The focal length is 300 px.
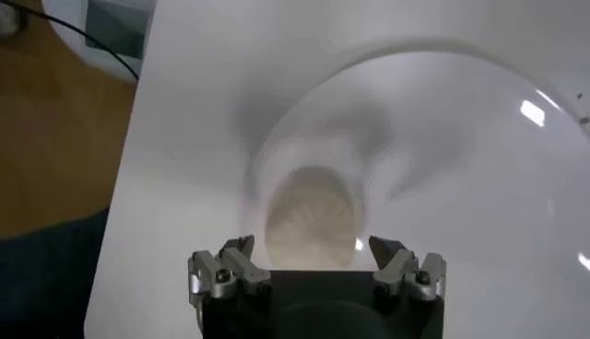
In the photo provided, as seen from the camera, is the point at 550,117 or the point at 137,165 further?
the point at 137,165

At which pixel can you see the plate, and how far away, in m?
(462, 165), 0.272 m

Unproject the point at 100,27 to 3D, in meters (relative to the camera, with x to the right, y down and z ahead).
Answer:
(-0.540, -0.391, 0.814)

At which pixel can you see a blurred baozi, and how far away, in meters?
[311,212], 0.270 meters

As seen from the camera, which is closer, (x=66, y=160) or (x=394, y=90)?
(x=394, y=90)

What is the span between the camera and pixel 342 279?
0.525 feet

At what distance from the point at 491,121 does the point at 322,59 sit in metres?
0.16

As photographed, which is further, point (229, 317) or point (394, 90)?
point (394, 90)

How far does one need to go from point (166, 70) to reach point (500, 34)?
0.31 meters

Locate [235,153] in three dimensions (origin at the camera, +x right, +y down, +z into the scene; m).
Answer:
(-0.059, -0.017, 0.286)

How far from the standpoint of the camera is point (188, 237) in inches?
11.45

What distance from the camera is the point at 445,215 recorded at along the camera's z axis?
0.28m

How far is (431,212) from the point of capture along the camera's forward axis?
0.28m

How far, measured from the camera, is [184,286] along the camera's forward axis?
0.29 m

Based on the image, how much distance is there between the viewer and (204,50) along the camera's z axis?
0.927 ft

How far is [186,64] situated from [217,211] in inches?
5.58

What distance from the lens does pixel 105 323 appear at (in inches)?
11.70

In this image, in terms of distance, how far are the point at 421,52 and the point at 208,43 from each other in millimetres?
191

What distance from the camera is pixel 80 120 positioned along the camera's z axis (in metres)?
1.11
